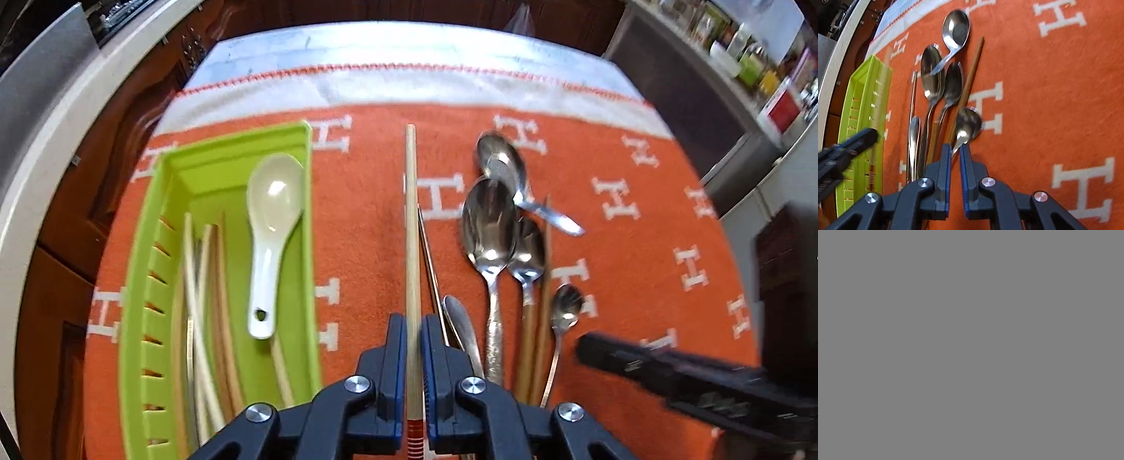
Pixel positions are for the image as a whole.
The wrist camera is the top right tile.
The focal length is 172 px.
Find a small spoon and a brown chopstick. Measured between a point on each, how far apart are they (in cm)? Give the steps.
Small spoon: pixel (968, 124), depth ≈ 14.4 cm
Brown chopstick: pixel (973, 70), depth ≈ 16.4 cm
Offset across the image ≈ 5.0 cm
Depth offset = 16.4 - 14.4 = 2.0 cm
Straight-line distance = √(offset across the image² + depth offset²) = √(5.0² + 2.0²) = 5.4 cm
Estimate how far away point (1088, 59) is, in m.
0.10
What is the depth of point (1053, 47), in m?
0.12
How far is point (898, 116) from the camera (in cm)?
22.9
